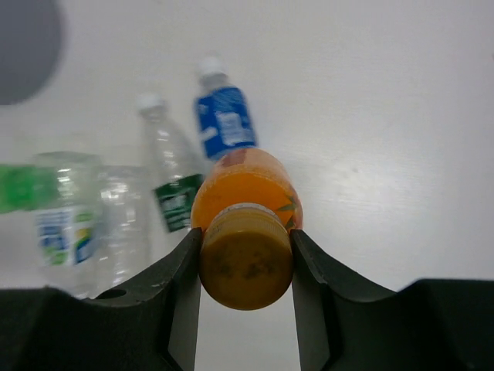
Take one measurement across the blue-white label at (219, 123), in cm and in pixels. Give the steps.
True size ~ 5.8 cm
Opposite edges: (200, 129), (248, 115)
Apparent size = sqrt((248 - 200)**2 + (129 - 115)**2) = 50 px
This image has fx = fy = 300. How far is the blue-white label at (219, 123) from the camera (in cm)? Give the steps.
Distance = focal length * true size / apparent size = 300 * 5.8 / 50 = 34.8 cm
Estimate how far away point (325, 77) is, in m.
0.374
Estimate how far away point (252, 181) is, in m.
0.137
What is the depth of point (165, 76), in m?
0.401
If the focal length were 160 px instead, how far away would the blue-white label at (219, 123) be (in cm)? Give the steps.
Distance = focal length * true size / apparent size = 160 * 5.8 / 50 = 18.6 cm
